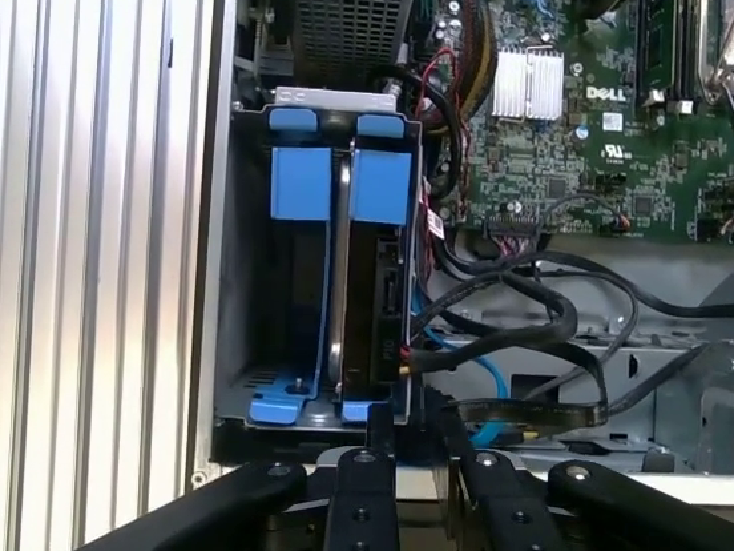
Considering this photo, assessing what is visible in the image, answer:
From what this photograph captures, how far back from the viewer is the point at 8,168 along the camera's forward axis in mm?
327

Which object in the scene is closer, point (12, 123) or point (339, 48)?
point (339, 48)

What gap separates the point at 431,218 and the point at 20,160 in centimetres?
26.0

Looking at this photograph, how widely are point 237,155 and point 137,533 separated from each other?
5.41 inches

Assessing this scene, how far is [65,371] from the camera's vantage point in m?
0.327

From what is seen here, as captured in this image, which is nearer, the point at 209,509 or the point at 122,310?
the point at 209,509

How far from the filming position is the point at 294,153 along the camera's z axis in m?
0.188

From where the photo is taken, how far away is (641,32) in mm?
333

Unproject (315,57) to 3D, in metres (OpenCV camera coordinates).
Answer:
(-0.027, -0.117, 0.280)

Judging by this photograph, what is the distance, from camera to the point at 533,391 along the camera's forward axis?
0.248 meters

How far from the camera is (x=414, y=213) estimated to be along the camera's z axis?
0.195 metres

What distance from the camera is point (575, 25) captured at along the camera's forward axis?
0.334m

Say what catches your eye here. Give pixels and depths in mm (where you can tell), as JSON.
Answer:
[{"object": "disk", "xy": [374, 301], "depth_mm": 194}, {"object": "motherboard", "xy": [613, 140], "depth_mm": 337}, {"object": "thin blue cable", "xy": [500, 385]}]

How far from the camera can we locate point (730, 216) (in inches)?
13.34

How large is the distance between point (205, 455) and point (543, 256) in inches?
9.18

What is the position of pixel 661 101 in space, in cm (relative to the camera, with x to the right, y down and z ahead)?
(18.5, -10.9, 32.5)

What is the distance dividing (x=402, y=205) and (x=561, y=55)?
0.211m

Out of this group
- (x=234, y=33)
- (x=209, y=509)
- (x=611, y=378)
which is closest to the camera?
(x=209, y=509)
